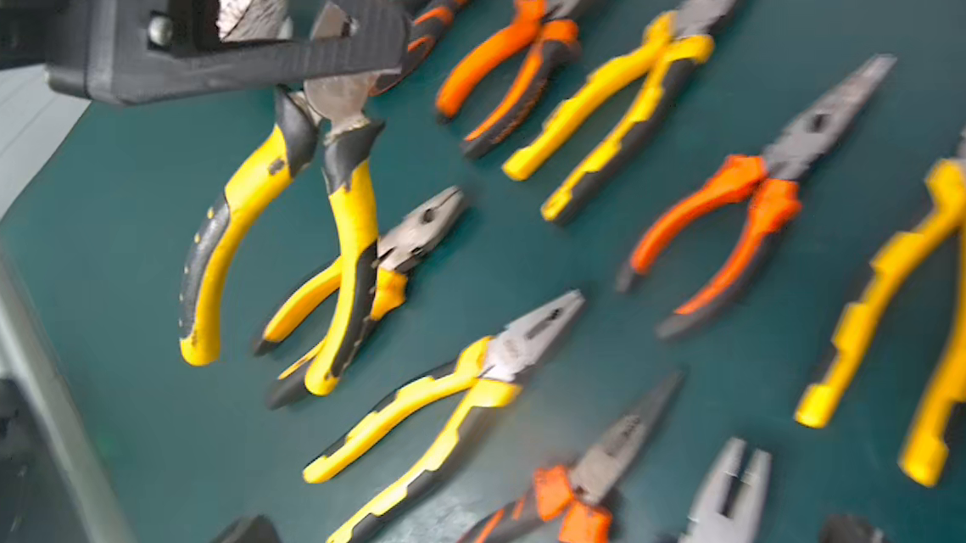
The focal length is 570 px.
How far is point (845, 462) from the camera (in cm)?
23.9
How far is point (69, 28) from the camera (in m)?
0.15
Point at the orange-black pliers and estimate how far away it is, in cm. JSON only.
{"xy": [542, 28], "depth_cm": 36.2}
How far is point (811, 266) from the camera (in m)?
0.27
